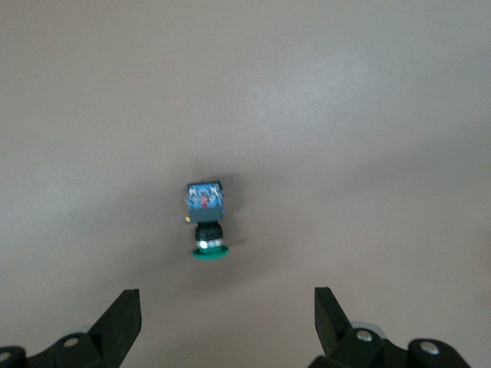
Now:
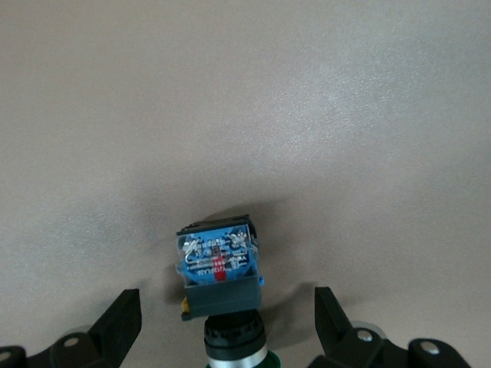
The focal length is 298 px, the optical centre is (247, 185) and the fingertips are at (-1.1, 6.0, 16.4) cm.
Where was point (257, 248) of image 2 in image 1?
[222, 195]
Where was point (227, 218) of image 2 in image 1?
[210, 181]
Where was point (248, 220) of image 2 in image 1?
[219, 182]
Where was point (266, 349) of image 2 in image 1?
[222, 241]
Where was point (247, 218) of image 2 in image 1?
[219, 181]
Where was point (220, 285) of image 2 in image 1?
[203, 209]
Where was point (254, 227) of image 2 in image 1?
[221, 185]
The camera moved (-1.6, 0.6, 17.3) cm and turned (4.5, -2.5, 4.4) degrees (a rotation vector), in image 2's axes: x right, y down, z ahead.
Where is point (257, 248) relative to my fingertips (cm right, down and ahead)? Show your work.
Same point in image 1: (222, 195)
Lens distortion: small
Without the rotation = (222, 195) rotated by (-4.5, 2.5, -4.4) degrees = (237, 220)
Disparity in y = 220 - 248 = -28 px
Pixels from centre = 220 - 185 = 35 px
Depth = (focal length * move down - pixels from centre * move ahead) / disparity = (298 * 0.6 - 35 * 17.3) / (-28) = (178.8 - 605.5) / (-28) = -426.7 / (-28) = 15.2 cm
Right of the camera = (x - centre x) * depth / focal length = (257 - 247) * 15.2 / 298 = 0.5 cm
Down from the camera = (y - centre y) * depth / focal length = (248 - 185) * 15.2 / 298 = 3.2 cm
Offset = (right, down, depth) - fingertips = (0.5, 3.2, 15.2) - (-1.1, 6.0, 16.4) = (1.6, -2.8, -1.2) cm
Between the fingers? no
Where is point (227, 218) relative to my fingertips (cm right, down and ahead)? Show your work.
Same point in image 1: (210, 181)
Lens distortion: small, but the parallax is too slight for a reliable depth
Depth ≈ 15.6 cm
Right of the camera = (x - centre x) * depth / focal length = (227 - 247) * 15.6 / 298 = -1.0 cm
Down from the camera = (y - centre y) * depth / focal length = (218 - 185) * 15.6 / 298 = 1.7 cm
Offset = (right, down, depth) - fingertips = (-1.0, 1.7, 15.6) - (-1.1, 6.0, 16.4) = (0.1, -4.3, -0.8) cm
Between the fingers? no
